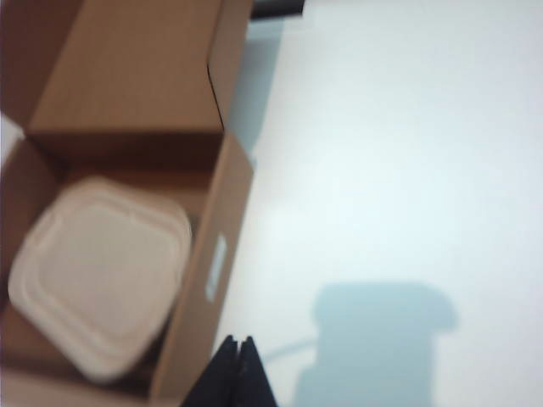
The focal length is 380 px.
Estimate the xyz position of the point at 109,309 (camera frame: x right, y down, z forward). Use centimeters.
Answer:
(-11.6, 7.4, 26.8)

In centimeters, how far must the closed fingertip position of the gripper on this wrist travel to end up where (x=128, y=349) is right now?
17.8

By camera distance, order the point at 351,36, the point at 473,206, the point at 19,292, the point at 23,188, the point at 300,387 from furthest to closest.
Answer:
the point at 351,36, the point at 23,188, the point at 19,292, the point at 473,206, the point at 300,387

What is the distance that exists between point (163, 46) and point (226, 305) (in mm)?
222

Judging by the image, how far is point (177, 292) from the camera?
0.783 feet

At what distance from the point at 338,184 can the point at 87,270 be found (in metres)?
0.205

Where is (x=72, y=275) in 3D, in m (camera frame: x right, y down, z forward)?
(-0.159, 0.057, 0.303)

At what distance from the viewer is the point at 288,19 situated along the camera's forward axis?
402mm

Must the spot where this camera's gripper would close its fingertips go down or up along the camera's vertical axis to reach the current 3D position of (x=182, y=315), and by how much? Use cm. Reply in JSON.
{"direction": "down", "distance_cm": 2.9}

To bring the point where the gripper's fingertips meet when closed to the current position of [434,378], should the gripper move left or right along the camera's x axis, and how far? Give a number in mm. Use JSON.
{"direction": "right", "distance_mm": 103}

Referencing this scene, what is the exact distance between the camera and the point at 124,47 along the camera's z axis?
1.125 feet

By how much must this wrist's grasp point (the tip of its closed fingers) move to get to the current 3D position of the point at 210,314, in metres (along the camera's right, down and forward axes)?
(-0.035, 0.038, 0.164)

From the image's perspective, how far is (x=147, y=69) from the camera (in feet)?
1.067

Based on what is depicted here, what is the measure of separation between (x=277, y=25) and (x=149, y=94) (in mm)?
168

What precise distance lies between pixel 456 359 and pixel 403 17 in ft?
0.968

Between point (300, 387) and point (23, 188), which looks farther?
point (23, 188)

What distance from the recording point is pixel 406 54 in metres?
0.340

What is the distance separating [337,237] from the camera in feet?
0.929

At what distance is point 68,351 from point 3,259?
123mm

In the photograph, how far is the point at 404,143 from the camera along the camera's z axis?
302 millimetres

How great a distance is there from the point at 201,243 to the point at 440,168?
0.594ft

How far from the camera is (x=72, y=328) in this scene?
27.0cm

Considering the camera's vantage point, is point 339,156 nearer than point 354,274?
No

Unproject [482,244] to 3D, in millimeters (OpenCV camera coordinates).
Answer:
(135, 28, 255)

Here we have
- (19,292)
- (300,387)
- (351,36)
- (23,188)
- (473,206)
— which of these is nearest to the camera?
(300,387)

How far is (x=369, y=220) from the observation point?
0.927ft

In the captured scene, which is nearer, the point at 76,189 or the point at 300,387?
the point at 300,387
